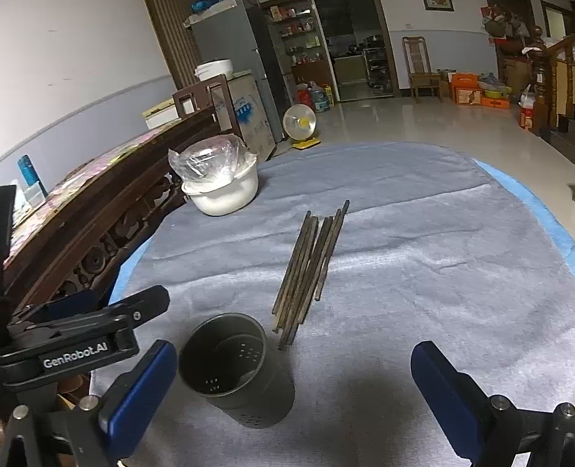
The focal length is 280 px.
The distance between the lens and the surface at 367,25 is 3.674 metres.
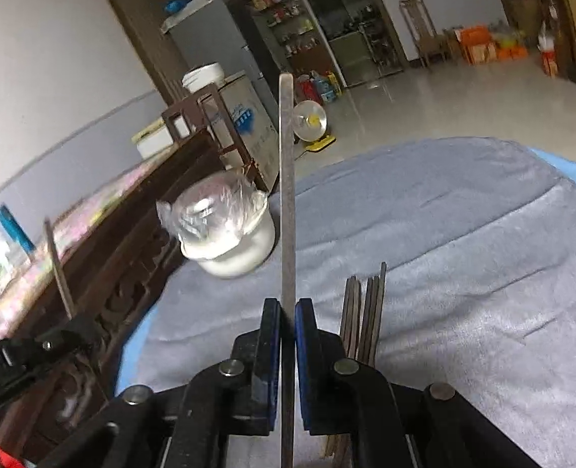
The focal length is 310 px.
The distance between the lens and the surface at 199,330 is 0.467 metres.
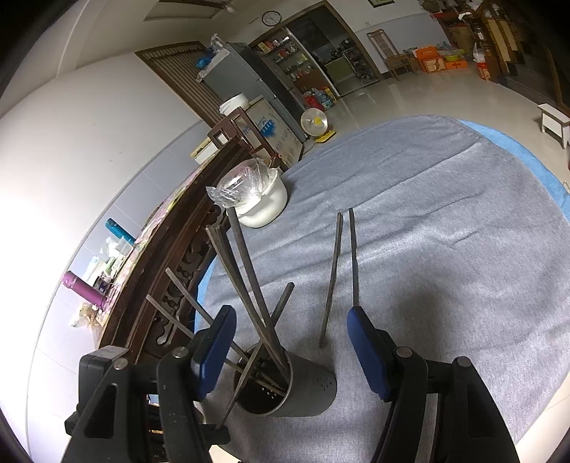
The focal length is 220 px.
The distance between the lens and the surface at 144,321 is 0.449 metres.
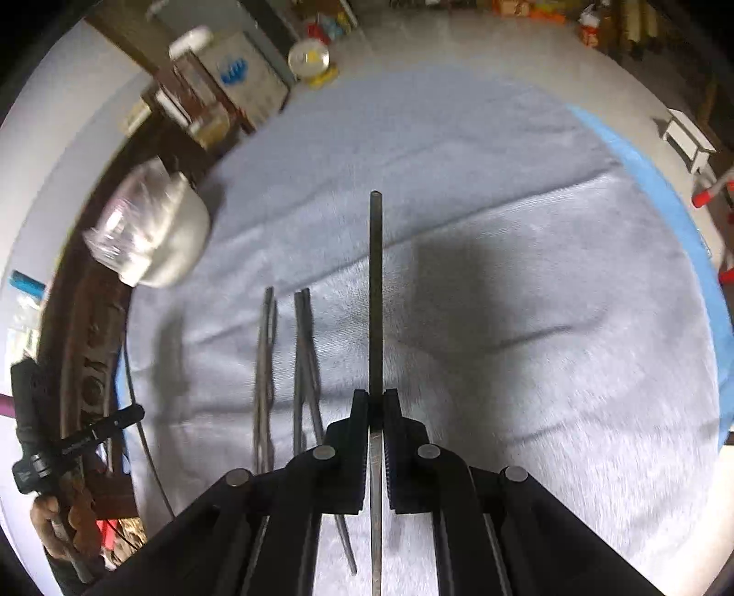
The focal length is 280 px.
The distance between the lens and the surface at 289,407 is 0.212 metres.
